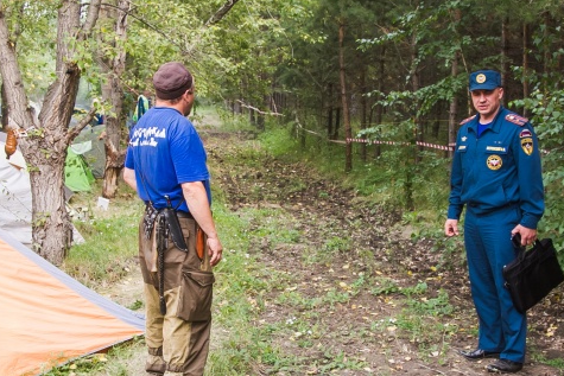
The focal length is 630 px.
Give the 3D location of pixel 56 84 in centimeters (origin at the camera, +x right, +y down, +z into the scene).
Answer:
(-216, -99, 610)

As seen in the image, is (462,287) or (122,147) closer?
(462,287)

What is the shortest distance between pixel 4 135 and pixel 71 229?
338cm

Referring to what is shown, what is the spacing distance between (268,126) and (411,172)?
17665mm

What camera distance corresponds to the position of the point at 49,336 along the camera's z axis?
15.0ft

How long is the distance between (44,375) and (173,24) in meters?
6.24

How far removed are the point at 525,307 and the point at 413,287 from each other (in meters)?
2.04

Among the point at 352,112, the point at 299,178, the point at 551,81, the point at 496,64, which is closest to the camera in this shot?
the point at 551,81

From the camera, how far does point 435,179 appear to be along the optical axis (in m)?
10.6

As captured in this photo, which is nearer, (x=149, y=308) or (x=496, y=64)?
(x=149, y=308)

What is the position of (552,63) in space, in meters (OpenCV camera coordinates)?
(2.46, -1.13, 5.71)

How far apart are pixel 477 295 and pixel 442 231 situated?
3.33 m

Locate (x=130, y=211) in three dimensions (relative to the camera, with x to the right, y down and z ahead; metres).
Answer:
(-2.38, 0.37, 9.95)

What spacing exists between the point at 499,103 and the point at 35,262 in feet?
11.9

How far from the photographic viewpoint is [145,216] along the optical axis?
3.78 metres

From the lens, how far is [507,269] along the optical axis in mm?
4270

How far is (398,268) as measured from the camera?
7026 mm

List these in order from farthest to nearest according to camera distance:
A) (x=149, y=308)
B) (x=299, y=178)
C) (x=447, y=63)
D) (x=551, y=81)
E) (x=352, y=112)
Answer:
(x=352, y=112)
(x=299, y=178)
(x=447, y=63)
(x=551, y=81)
(x=149, y=308)

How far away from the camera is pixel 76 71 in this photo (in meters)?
5.96

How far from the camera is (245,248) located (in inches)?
312

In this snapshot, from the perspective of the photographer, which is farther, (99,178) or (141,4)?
(99,178)

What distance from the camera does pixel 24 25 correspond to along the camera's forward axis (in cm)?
1207

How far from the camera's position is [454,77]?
8.14 m
